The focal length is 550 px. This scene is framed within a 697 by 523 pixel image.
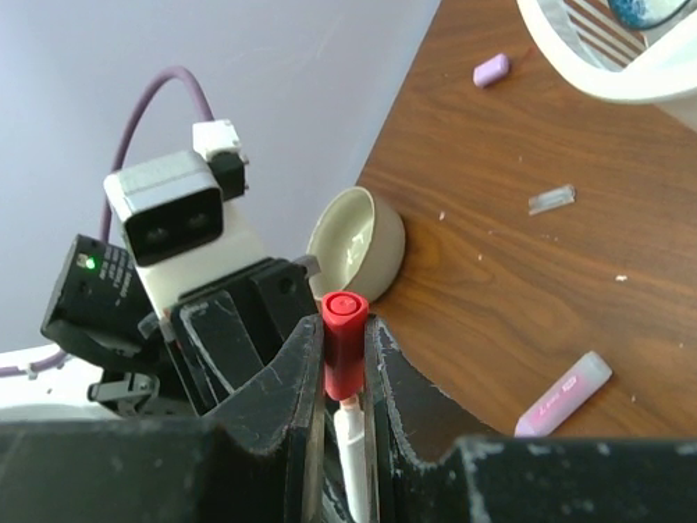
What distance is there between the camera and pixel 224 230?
0.257 meters

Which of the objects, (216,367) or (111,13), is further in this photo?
(111,13)

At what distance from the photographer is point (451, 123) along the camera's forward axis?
0.644 meters

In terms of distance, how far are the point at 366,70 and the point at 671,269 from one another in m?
0.534

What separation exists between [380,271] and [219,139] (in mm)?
380

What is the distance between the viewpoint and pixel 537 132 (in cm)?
52.2

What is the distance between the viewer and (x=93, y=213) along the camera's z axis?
0.700 meters

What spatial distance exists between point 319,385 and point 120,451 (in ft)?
0.225

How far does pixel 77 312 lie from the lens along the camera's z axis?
281 mm

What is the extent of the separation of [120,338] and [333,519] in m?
0.158

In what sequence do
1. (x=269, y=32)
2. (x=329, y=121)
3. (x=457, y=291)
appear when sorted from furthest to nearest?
(x=329, y=121) > (x=269, y=32) > (x=457, y=291)

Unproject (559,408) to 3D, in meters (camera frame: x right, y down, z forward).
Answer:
(0.154, 0.107, 0.396)

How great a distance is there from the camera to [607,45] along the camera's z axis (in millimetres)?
344

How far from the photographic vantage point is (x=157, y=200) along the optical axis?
0.215 m

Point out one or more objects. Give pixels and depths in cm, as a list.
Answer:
- red cap [341, 334]: 13.3 cm
- white pen [349, 438]: 17.1 cm
- pale pink cap [491, 70]: 58.4 cm
- basket [547, 17]: 31.7 cm

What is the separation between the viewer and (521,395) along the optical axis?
0.442 meters

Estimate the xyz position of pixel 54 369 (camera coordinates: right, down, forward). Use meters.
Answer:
(-0.208, 0.076, 0.385)

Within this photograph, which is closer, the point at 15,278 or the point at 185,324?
the point at 185,324
